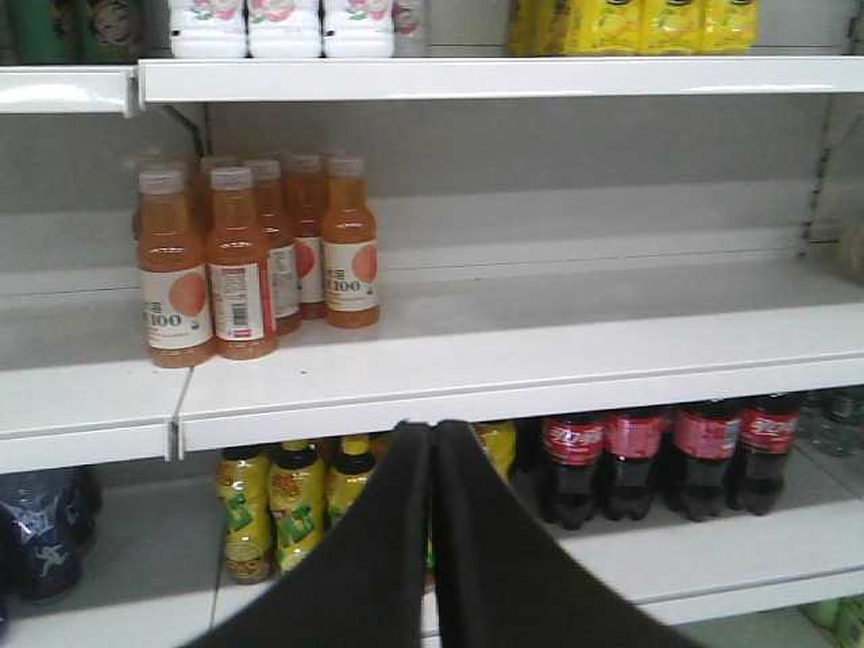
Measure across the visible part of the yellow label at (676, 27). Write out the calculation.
Physical size ≈ 5.9 cm
Endpoints: (641, 27), (699, 27)
Size in pixels = 699 − 641 = 58 px
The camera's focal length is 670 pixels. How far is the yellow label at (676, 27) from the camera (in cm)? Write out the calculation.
Depth = focal length × physical size ÷ size in pixels = 670 × 5.9 ÷ 58 = 68.2 cm
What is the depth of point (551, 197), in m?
0.966
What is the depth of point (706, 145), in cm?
97.9
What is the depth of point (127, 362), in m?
0.706
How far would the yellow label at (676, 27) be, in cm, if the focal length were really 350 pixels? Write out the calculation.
Depth = focal length × physical size ÷ size in pixels = 350 × 5.9 ÷ 58 = 35.6 cm
